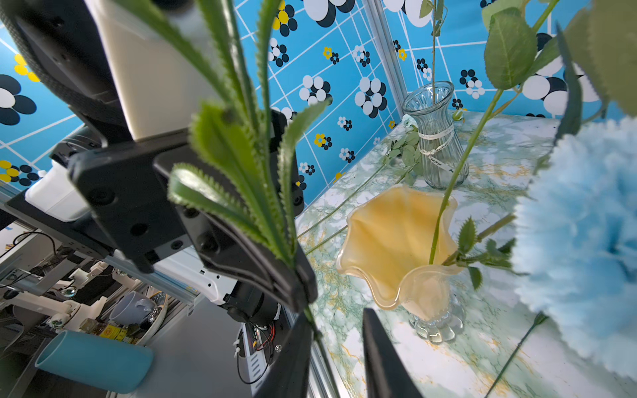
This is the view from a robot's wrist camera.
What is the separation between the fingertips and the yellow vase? Roughly 0.140m.
